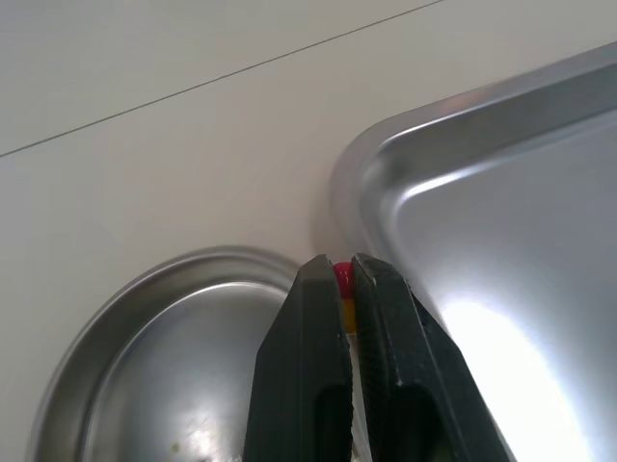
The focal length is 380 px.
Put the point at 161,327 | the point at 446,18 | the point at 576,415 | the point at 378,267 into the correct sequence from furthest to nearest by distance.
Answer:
the point at 446,18
the point at 161,327
the point at 576,415
the point at 378,267

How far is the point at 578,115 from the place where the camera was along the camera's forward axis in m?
0.20

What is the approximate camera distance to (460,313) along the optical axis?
155 mm

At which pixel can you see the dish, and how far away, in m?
(165, 357), 0.157 m

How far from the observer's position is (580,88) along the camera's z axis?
0.20 metres

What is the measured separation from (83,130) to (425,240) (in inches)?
8.75

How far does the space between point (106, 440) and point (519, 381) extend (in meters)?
0.16

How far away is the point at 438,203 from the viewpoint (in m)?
0.18

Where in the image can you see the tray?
(501, 242)

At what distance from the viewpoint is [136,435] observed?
0.14 meters

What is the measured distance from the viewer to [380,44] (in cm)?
24.5

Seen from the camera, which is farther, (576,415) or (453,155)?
(453,155)

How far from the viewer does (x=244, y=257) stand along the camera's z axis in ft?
0.51

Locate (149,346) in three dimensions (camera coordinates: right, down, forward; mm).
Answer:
(-70, 49, 157)

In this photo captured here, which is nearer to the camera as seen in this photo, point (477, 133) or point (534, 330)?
point (534, 330)

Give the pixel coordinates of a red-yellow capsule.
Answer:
(344, 281)

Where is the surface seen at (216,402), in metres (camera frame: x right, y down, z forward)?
(-0.039, 0.068, 0.147)

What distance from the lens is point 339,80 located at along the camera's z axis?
0.23 m

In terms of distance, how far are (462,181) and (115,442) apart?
18.9cm

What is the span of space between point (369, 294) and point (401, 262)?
9.5 centimetres
